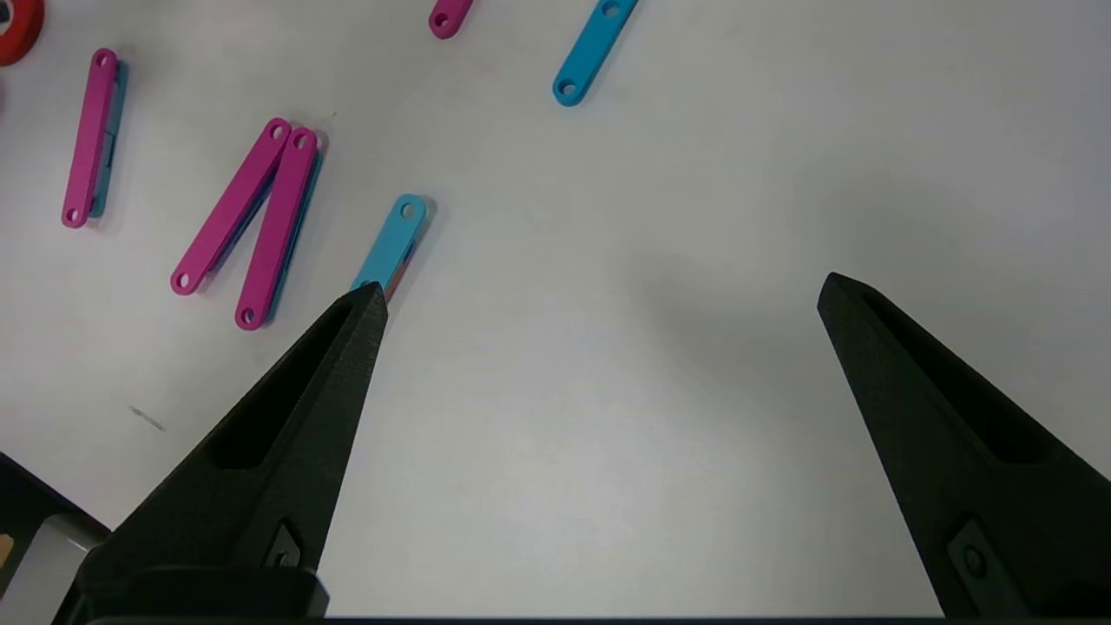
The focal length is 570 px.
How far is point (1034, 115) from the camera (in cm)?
26.4
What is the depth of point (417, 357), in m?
0.323
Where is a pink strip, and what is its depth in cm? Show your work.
Location: (106, 63)
Endpoints: (73, 228), (107, 49)
Span in the image = √((107 - 73)² + (228 - 49)²) = 182 px
Physical span ≈ 12.8 cm
Distance = focal length × physical span / span in the image = 570 × 12.8 / 182 = 40.1 cm
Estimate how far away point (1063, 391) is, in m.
0.247
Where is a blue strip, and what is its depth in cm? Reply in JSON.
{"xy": [608, 33], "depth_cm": 31.3}
